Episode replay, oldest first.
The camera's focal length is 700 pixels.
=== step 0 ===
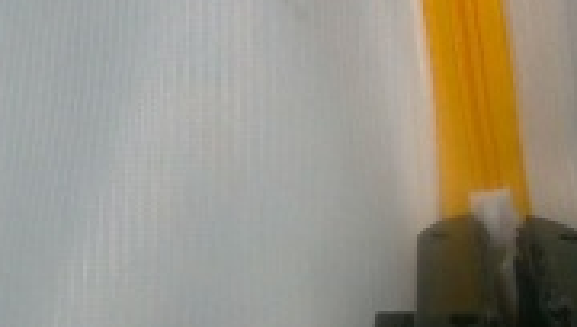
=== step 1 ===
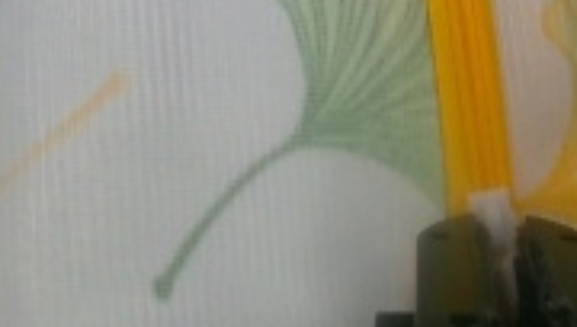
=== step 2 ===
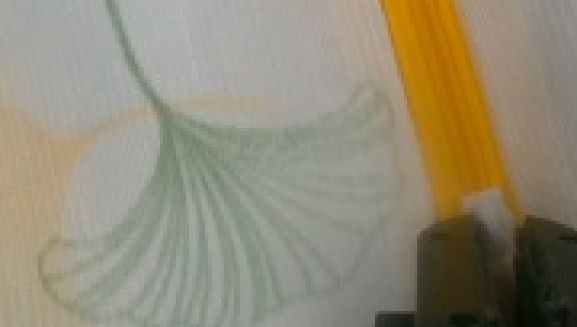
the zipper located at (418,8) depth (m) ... 0.104
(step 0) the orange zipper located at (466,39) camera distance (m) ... 0.104
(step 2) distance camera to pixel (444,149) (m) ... 0.103
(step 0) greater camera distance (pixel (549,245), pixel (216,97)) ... pixel (216,97)
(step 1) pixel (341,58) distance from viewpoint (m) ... 0.110
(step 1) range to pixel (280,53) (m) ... 0.112
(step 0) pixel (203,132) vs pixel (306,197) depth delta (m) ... 0.030
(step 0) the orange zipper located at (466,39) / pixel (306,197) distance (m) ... 0.034
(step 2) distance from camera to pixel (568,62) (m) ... 0.101
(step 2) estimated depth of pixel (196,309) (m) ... 0.100
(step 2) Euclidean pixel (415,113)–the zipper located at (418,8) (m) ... 0.016
